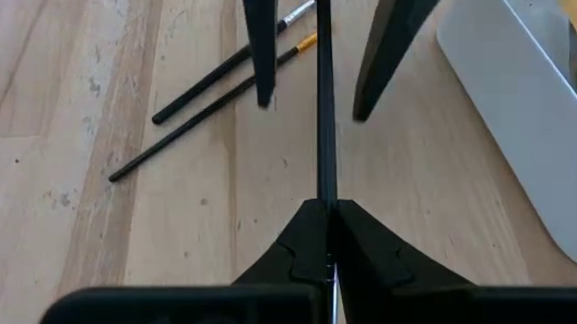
which of the spot at (235, 72) and the spot at (18, 208) does the camera see from farther away
Answer:
the spot at (235, 72)
which of the spot at (436, 201) and the spot at (455, 11) does the camera see from farther away
Answer:
the spot at (455, 11)
which of the spot at (161, 72) and the spot at (536, 280) does the camera see from farther away
Answer:
the spot at (161, 72)
What's the 3D distance the spot at (18, 208) to the spot at (536, 280)? Roughly is fine. Don't use digits.
Answer:
two hundred forty millimetres
